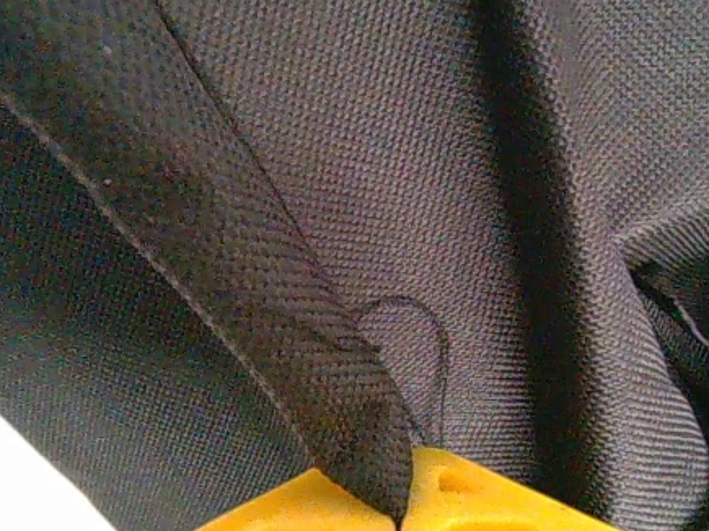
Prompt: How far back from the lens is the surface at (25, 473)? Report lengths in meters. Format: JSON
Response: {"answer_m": 0.181}

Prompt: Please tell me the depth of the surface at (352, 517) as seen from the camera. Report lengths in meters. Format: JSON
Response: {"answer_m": 0.073}

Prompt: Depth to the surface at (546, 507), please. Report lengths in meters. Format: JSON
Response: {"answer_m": 0.072}

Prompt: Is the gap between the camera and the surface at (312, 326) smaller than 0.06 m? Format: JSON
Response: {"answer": false}

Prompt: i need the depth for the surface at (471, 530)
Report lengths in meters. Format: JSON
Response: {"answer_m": 0.071}

